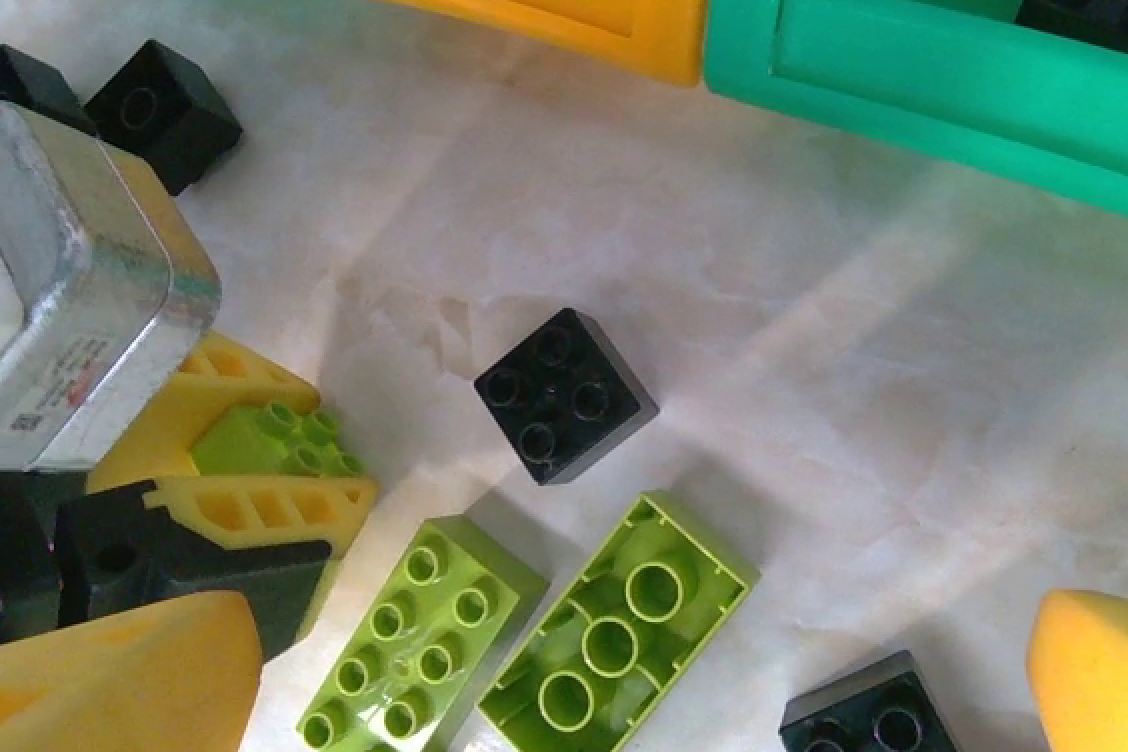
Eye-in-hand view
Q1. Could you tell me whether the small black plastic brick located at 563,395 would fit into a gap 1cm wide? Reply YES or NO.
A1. NO

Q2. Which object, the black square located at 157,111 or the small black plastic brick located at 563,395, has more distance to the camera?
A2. the black square

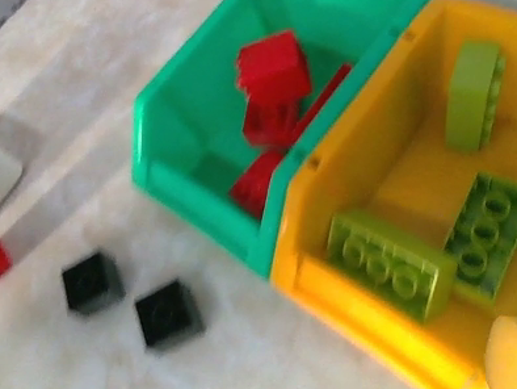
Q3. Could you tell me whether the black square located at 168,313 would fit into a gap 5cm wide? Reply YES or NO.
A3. YES

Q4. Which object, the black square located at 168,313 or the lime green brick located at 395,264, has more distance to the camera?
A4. the black square

